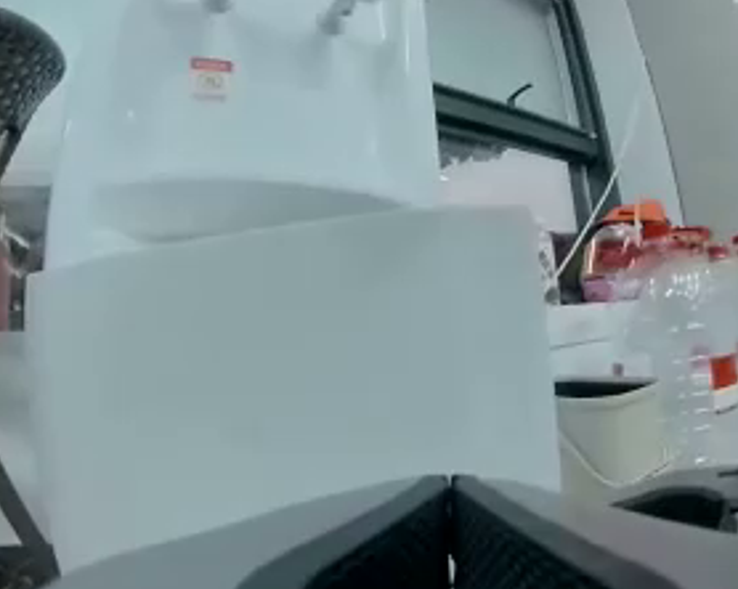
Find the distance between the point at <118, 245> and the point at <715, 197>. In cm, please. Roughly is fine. around 152 cm
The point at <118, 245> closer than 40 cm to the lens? yes
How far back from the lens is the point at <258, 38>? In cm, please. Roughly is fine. around 33 cm
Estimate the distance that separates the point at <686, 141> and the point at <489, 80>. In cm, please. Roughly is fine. around 75 cm
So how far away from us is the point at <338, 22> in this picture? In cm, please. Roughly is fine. around 36 cm
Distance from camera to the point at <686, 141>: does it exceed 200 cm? no
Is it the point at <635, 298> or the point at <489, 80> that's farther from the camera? the point at <489, 80>
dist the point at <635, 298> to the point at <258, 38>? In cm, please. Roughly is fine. around 77 cm
